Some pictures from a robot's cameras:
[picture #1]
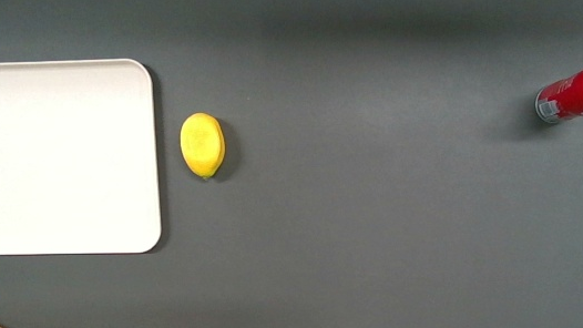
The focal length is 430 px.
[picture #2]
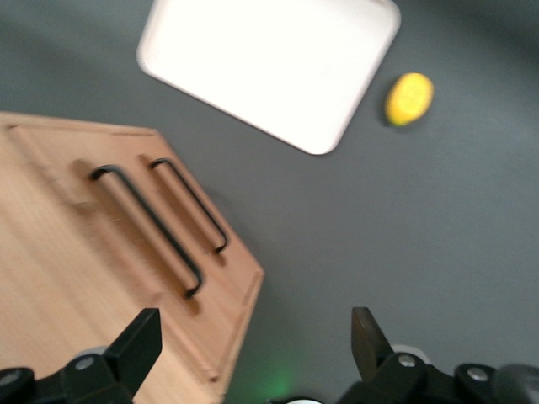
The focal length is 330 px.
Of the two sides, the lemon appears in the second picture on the right.
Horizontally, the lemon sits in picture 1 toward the left.
